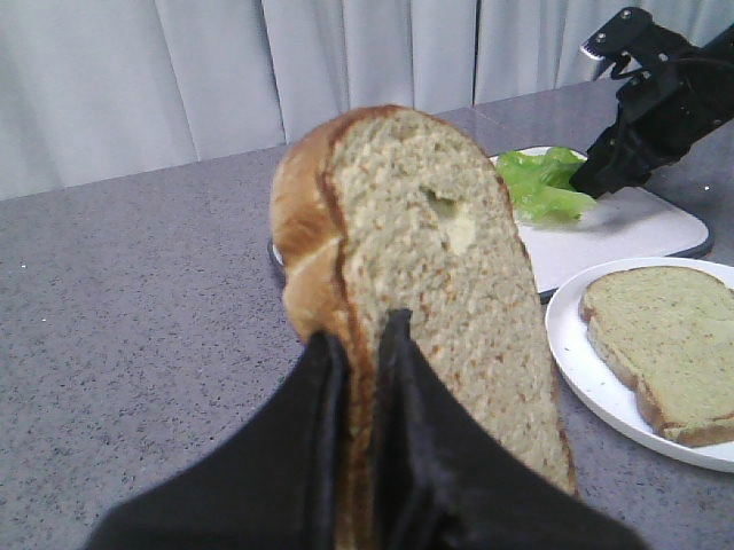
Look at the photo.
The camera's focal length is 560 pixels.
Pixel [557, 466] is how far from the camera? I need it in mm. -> Looks like 166 millimetres.
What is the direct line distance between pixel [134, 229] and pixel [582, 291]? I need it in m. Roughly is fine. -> The distance is about 0.43 metres.
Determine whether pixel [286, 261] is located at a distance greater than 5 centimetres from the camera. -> Yes
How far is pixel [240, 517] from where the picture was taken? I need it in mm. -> About 57 millimetres.
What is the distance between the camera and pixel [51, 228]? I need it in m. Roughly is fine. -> 0.59 metres, roughly.
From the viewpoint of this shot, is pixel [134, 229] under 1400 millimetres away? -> Yes
